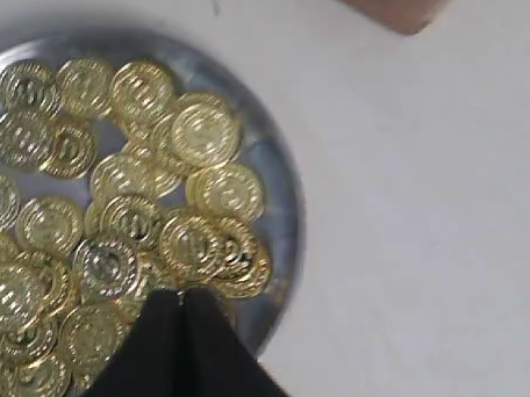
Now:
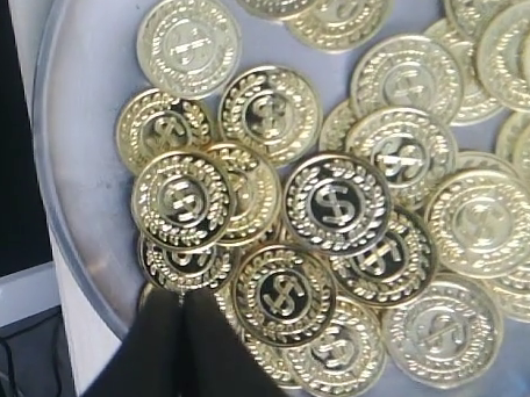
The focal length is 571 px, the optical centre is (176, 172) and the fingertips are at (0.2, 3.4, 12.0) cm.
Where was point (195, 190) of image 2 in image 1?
[13, 287]
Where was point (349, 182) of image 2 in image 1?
[108, 248]
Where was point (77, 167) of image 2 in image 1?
out of view
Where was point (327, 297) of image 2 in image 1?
[120, 328]
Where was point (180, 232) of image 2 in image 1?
[10, 318]
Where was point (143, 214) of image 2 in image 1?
out of view
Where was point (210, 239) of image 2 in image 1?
[33, 316]
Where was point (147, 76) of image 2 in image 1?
out of view
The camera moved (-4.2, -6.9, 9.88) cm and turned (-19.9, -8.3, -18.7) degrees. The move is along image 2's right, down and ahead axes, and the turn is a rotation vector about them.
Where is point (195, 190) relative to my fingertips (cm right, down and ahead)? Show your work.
Same point in image 1: (13, 287)
Lens distortion: small
Without the rotation = (13, 287) rotated by (19.9, 8.3, 18.7) degrees = (103, 45)
Shift in y = 45 - 190 = -145 px
Pixels from centre = 45 - 172 = -127 px
Depth = (focal length · move down - pixels from centre · move ahead) / shift = (571 · (-6.9) - (-127) · 9.88) / (-145) = (-3939.9 - (-1254.76)) / (-145) = -2685.14 / (-145) = 18.5 cm
Right of the camera = (x - centre x) · depth / focal length = (195 - 176) · 18.5 / 571 = 0.6 cm
Down from the camera = (y - centre y) · depth / focal length = (190 - 172) · 18.5 / 571 = 0.6 cm
Offset = (right, down, depth) - fingertips = (0.6, 0.6, 18.5) - (0.2, 3.4, 12.0) = (0.4, -2.8, 6.5) cm
Between the fingers? no
